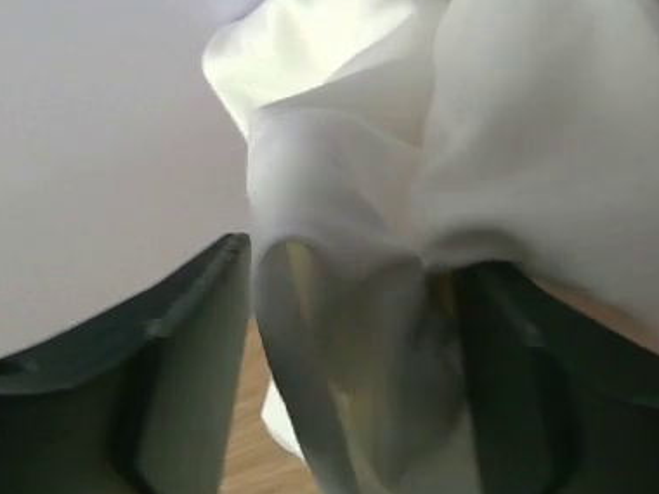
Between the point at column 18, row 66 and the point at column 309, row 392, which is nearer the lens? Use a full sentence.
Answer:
Comparing how far the point at column 309, row 392 and the point at column 18, row 66 are from the camera, the nearer is the point at column 309, row 392.
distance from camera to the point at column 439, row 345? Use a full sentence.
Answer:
The range from the camera to the point at column 439, row 345 is 13.4cm.
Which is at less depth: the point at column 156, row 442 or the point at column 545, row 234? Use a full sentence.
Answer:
Depth-wise, of the point at column 156, row 442 and the point at column 545, row 234, the nearer is the point at column 156, row 442.
